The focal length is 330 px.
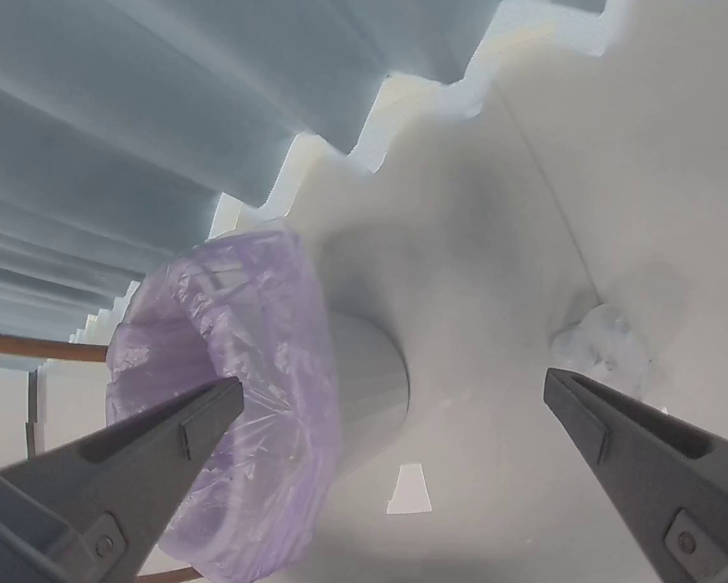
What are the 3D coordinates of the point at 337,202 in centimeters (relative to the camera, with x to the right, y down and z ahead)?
(-4.1, -13.4, 49.1)

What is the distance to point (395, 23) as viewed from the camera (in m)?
0.29

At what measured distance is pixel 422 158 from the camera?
0.41 meters

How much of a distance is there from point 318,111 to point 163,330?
30.0 centimetres

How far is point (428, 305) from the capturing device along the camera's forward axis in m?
0.39

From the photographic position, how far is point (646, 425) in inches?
2.18

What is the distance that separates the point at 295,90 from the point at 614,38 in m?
0.41

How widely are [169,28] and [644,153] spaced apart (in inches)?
19.63

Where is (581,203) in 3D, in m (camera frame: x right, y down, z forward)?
(0.230, -0.085, 0.296)

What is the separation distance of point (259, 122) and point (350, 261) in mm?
260

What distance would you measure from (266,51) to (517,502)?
53.9 centimetres

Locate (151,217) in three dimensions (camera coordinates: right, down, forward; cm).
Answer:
(-38.3, -11.5, 52.8)

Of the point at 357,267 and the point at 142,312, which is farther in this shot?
the point at 357,267

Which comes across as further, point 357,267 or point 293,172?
point 293,172

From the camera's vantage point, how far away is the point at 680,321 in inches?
9.14

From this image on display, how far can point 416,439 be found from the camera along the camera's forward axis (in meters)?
0.38

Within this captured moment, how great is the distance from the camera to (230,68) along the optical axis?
0.920 feet

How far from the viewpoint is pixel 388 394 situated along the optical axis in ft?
1.18

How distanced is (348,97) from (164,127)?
9.84 inches

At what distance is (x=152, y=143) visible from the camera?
1.224ft
